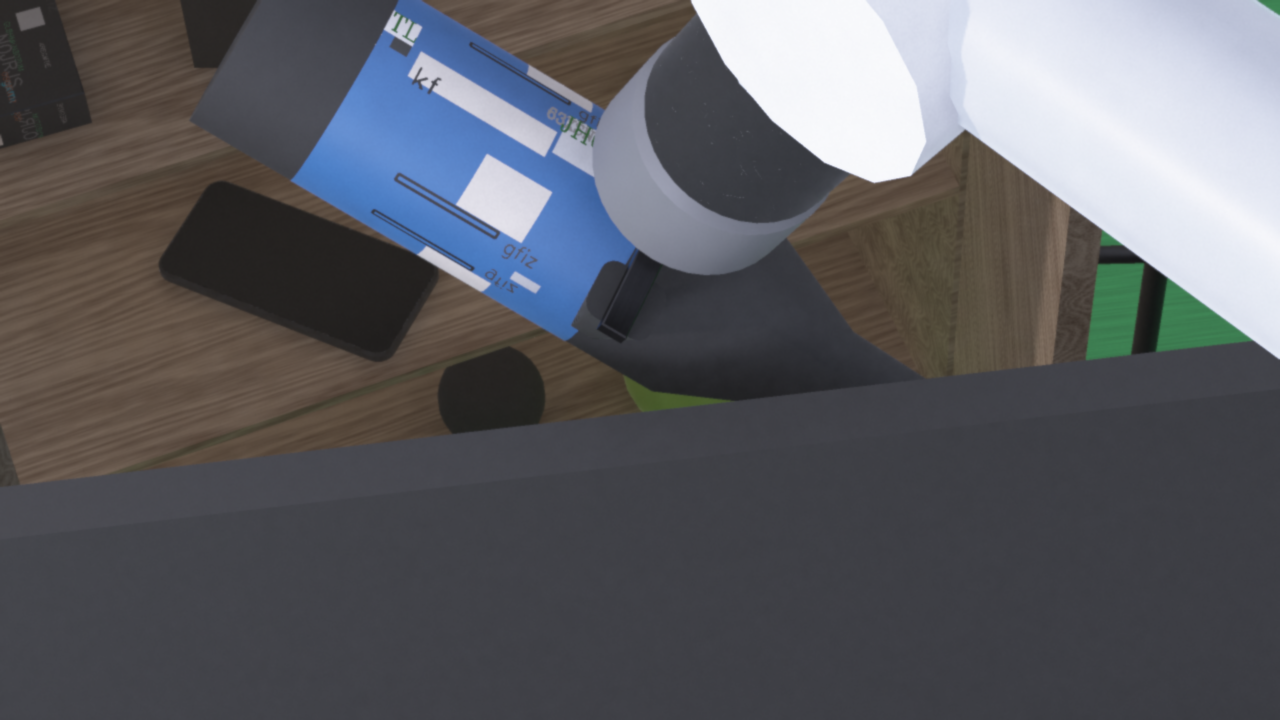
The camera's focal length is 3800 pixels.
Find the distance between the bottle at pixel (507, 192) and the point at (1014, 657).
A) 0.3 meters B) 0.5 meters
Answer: A) 0.3 meters
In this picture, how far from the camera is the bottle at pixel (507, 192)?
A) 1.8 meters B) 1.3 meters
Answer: B) 1.3 meters
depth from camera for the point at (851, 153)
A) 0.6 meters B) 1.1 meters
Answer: B) 1.1 meters
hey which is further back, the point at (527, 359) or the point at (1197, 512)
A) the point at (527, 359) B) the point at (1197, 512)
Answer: A) the point at (527, 359)
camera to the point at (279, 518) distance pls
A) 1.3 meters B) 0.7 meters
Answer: A) 1.3 meters
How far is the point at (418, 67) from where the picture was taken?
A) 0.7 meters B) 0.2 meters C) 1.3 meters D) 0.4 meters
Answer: C) 1.3 meters
